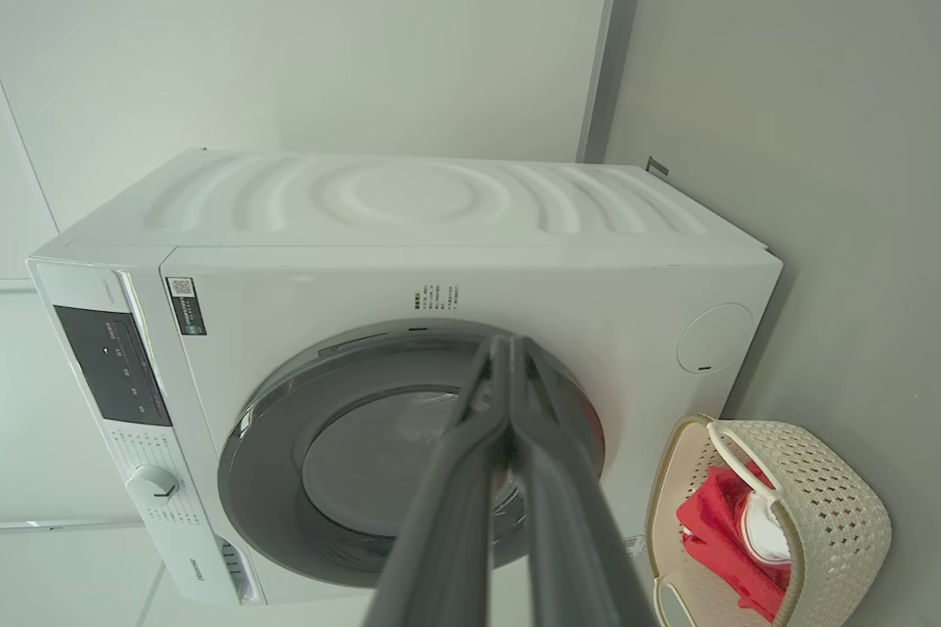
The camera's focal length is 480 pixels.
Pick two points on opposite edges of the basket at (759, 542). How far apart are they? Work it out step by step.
Physical span ≈ 27.1 cm
Edge pixels: (647, 533), (885, 552)
Span in the image = √((885 − 647)² + (552 − 533)²) = 239 px
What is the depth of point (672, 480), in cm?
59.7
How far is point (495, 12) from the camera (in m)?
0.908
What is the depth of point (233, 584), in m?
0.611
